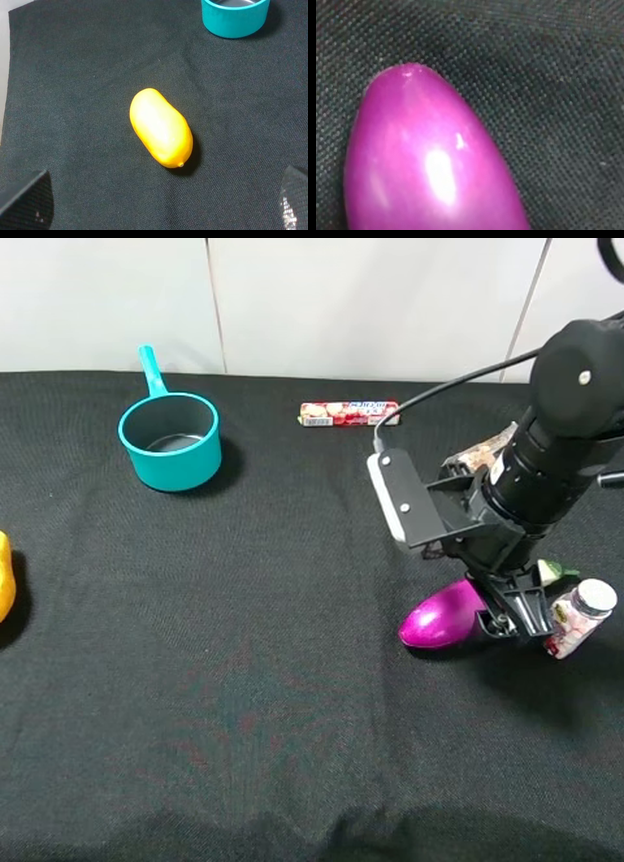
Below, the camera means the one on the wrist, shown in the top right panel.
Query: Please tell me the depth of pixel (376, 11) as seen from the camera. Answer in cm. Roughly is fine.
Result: ~15 centimetres
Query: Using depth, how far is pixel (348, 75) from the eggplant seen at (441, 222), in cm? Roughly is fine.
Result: ~6 centimetres
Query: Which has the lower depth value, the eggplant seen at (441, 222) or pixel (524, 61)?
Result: the eggplant seen at (441, 222)
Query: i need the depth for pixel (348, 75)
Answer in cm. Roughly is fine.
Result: ~15 centimetres
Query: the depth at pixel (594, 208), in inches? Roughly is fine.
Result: ~7 inches
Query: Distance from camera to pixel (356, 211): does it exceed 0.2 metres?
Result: no
